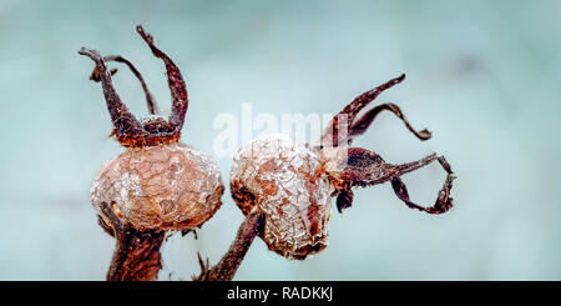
Query: From where this photo was taken, how far away is the curled sepal near column 383, row 172 (cm)? A rough figure will do. Return JSON.
Result: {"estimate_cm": 8}
Query: Could you estimate how far the pale rose hip near column 160, row 187 is from the camera (cm)? A rough figure will do. Return JSON.
Result: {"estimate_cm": 7}
Query: what is distance of the surface at column 137, row 192 to the camera
(Unit: cm) A rough figure will do. Return JSON.
Result: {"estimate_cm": 7}
Query: What's the camera depth reading for the surface at column 278, row 232 (cm)? A rough figure will do. Return JSON.
Result: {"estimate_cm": 8}
Query: So how far is the pale rose hip near column 160, row 187 from the curled sepal near column 383, row 172 (cm)? A rough figure will do. Return JSON.
Result: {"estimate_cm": 3}
Query: How far off is the surface at column 340, row 179 from whoever took this picture (cm)? A rough figure will do. Return JSON.
Result: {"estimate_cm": 8}
